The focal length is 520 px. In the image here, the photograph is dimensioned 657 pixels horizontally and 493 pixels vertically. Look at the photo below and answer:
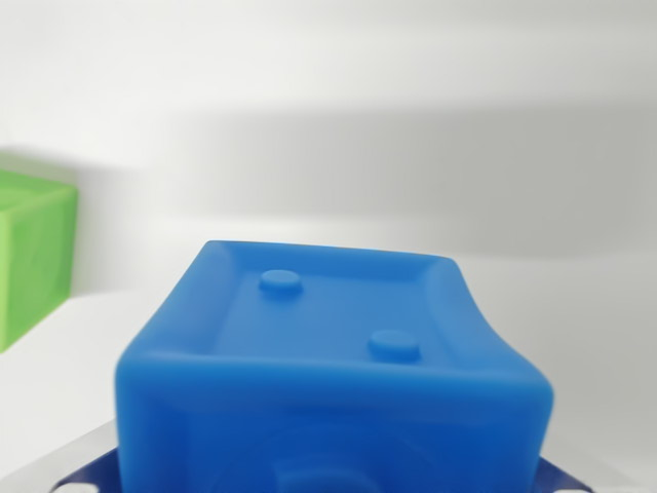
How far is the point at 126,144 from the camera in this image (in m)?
0.22

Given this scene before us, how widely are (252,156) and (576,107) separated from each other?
0.453 ft

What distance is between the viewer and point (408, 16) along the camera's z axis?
209 millimetres

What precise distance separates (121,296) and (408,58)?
166 millimetres

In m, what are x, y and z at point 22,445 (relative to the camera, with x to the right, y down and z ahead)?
(-0.160, 0.100, 0.266)

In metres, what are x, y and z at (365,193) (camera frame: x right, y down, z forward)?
(0.013, -0.024, 0.229)

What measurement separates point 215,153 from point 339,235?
6.5 cm

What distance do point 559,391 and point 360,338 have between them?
0.21 m

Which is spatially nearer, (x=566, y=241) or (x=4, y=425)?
(x=566, y=241)

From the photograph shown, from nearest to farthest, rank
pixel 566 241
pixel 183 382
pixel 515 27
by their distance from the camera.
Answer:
pixel 183 382, pixel 515 27, pixel 566 241

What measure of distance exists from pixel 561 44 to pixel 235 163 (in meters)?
0.14

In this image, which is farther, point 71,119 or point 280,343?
point 71,119

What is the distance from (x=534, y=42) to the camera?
212mm

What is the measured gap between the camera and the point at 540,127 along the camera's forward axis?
22.1 centimetres

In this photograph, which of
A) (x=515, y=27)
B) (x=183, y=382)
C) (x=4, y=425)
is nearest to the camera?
(x=183, y=382)

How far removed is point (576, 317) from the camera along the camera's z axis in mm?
245

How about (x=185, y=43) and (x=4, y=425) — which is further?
(x=4, y=425)

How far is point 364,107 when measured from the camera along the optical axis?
0.718 feet

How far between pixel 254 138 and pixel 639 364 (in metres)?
0.21

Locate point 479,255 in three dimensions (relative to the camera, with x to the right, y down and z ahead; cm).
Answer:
(6.5, 0.3, 23.7)

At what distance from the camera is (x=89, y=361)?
0.25m

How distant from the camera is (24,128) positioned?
22.2 centimetres

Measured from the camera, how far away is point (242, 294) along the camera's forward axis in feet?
0.29
